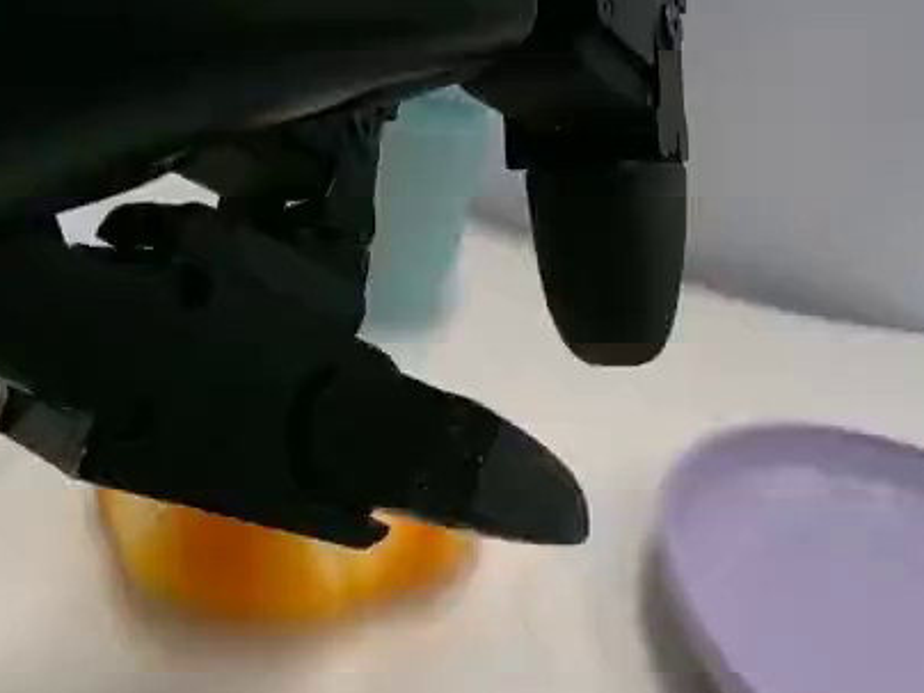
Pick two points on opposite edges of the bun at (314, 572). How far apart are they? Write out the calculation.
Physical span ~ 8.3 cm
Edge pixels: (110, 555), (452, 584)
Span in the image = sqrt((452 - 110)**2 + (584 - 555)**2) = 343 px
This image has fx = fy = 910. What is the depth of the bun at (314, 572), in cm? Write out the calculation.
Depth = focal length * physical span / span in the image = 910 * 8.3 / 343 = 22.0 cm
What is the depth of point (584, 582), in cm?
24.9
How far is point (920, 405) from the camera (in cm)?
43.1
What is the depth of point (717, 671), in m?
0.208
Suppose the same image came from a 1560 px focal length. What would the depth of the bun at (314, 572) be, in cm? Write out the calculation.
Depth = focal length * physical span / span in the image = 1560 * 8.3 / 343 = 37.7 cm
